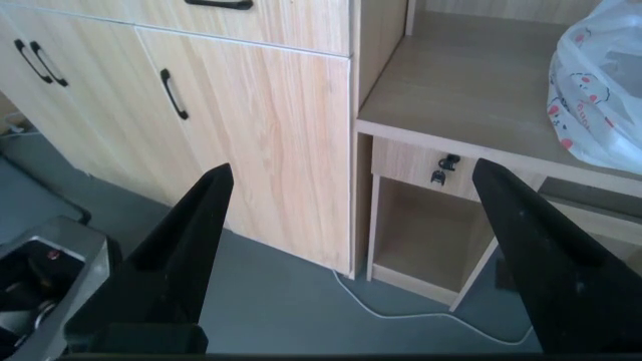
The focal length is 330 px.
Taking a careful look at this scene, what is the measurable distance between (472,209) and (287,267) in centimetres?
64.7

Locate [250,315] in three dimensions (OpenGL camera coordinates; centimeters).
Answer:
(-22.6, -39.6, -103.2)

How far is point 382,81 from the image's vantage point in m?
0.633

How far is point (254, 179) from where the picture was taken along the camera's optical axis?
831mm

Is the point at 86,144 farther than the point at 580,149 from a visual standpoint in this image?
Yes

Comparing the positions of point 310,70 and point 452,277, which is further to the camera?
point 452,277

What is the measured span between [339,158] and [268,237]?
49.0 cm

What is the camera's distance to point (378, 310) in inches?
40.71

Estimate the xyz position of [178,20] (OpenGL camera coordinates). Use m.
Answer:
(-0.249, 0.293, -0.560)

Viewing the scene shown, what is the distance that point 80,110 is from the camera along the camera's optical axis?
3.068ft

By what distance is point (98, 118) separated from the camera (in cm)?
92.6

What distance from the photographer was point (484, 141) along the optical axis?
0.521 metres

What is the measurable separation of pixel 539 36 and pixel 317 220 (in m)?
0.645

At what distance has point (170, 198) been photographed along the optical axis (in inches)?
44.62

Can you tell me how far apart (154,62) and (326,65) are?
0.380 metres

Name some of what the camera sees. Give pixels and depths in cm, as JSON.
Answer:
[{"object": "bag", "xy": [596, 90], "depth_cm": 45.8}]

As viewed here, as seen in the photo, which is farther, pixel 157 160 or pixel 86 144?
pixel 86 144

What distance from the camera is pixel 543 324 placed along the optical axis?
0.297 ft
